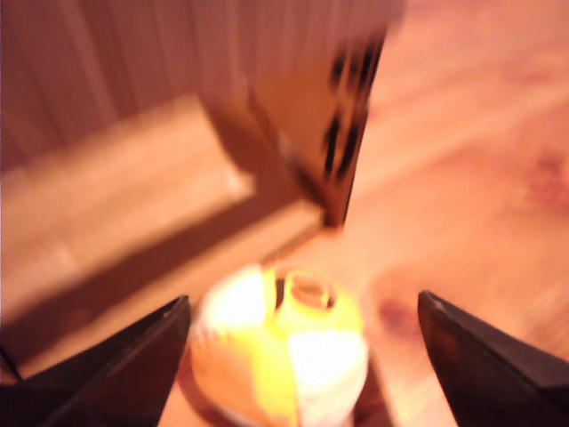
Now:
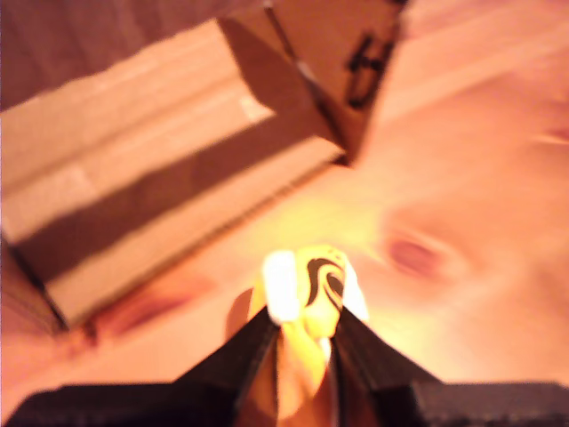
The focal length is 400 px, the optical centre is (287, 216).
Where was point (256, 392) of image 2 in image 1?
on the gripper
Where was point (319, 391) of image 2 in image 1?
moved
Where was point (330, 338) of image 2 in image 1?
moved
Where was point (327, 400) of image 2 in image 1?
moved
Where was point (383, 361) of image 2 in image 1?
on the gripper
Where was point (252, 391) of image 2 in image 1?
on the gripper
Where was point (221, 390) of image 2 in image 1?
on the gripper
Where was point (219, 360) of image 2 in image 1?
on the gripper
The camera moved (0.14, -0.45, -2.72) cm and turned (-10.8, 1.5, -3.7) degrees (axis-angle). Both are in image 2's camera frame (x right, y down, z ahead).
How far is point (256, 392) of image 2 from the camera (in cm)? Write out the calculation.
Same point in image 1: it moves with the camera, so can't triangulate
Depth by eye ≈ 8.2 cm
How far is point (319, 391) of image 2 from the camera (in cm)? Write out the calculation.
Same point in image 1: it moved, so can't triangulate
Depth by eye ≈ 9.3 cm
